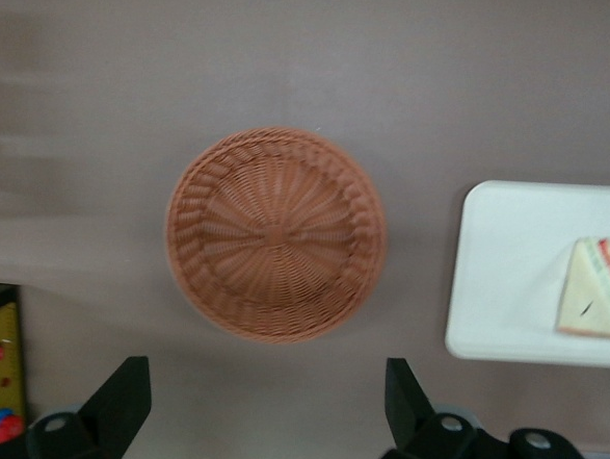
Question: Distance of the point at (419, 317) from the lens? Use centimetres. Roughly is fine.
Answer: roughly 61 cm

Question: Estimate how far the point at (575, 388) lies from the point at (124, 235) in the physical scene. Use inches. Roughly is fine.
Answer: roughly 29 in

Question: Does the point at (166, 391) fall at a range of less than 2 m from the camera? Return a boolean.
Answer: true

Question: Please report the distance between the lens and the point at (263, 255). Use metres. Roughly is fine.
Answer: roughly 0.58 m

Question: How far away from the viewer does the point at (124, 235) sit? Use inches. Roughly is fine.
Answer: roughly 23 in

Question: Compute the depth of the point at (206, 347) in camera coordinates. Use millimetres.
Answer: roughly 623 mm

